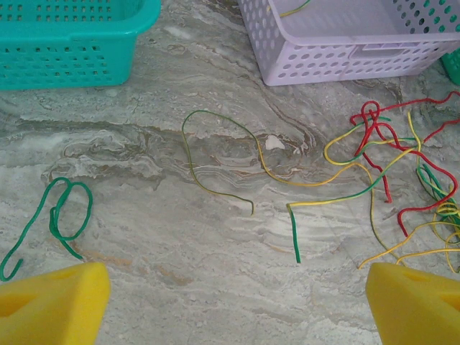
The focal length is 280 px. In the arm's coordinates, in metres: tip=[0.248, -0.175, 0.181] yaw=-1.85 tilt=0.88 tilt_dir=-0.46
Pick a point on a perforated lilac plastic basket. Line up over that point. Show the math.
Perforated lilac plastic basket: pixel (336, 39)
Where the gripper would land: (197, 289)
Offset right in the image ~ 0.113 m
Offset up in the image ~ 0.219 m
Image right, in the arm's axes = (cos(yaw), sin(yaw)) = (cos(-1.85), sin(-1.85)) = (-0.276, -0.961)
Image up, in the arm's axes = (-sin(yaw), cos(yaw)) = (0.961, -0.276)
Move = offset right * image right + offset up * image up = 0.113 * (-0.276, -0.961) + 0.219 * (0.961, -0.276) = (0.179, -0.169) m
Target = tip + move = (0.248, -0.175) + (0.179, -0.169) = (0.427, -0.344) m
Length of the move = sqrt(0.179**2 + (-0.169)**2) = 0.246 m
Lined up before the move (within 0.02 m)? 0.246 >= 0.02, so no
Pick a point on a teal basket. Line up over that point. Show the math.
Teal basket: pixel (60, 43)
Where the gripper would land: (197, 289)
Offset right in the image ~ -0.109 m
Offset up in the image ~ 0.150 m
Image right, in the arm's axes = (cos(yaw), sin(yaw)) = (cos(-1.85), sin(-1.85)) = (-0.276, -0.961)
Image up, in the arm's axes = (-sin(yaw), cos(yaw)) = (0.961, -0.276)
Move = offset right * image right + offset up * image up = -0.109 * (-0.276, -0.961) + 0.150 * (0.961, -0.276) = (0.174, 0.063) m
Target = tip + move = (0.248, -0.175) + (0.174, 0.063) = (0.422, -0.112) m
Length of the move = sqrt(0.174**2 + 0.063**2) = 0.185 m
Lined up before the move (within 0.02 m)? 0.185 >= 0.02, so no
